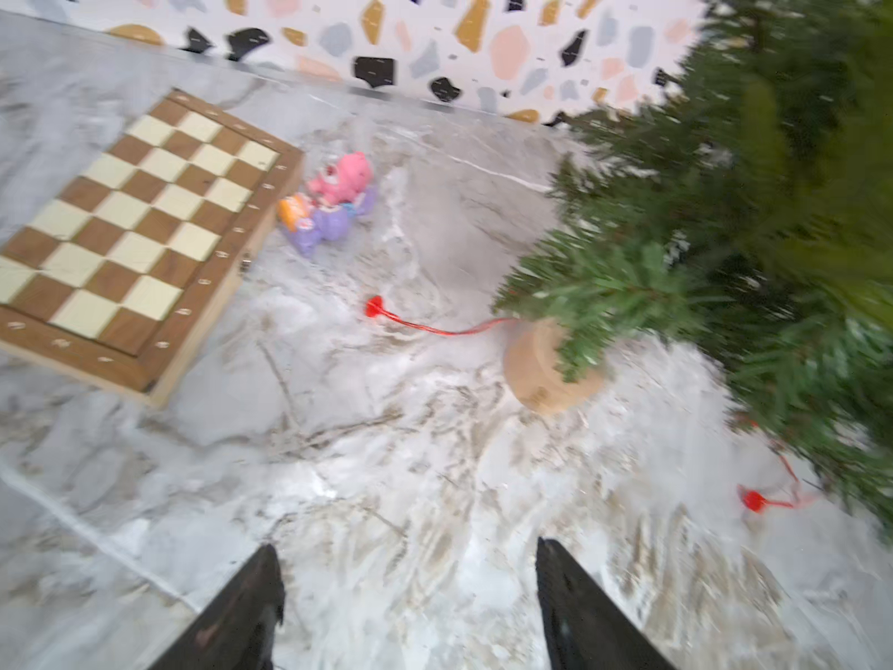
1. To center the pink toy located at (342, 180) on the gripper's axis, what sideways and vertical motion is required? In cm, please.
left by 6.6 centimetres; up by 6.0 centimetres
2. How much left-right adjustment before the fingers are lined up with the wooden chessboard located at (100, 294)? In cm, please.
left by 20.0 centimetres
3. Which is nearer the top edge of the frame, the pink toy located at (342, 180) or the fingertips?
the pink toy located at (342, 180)
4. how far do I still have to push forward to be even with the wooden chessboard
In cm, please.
16.8 centimetres
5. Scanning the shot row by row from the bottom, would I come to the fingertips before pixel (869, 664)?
no
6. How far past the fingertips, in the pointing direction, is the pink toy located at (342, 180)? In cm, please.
31.9 centimetres
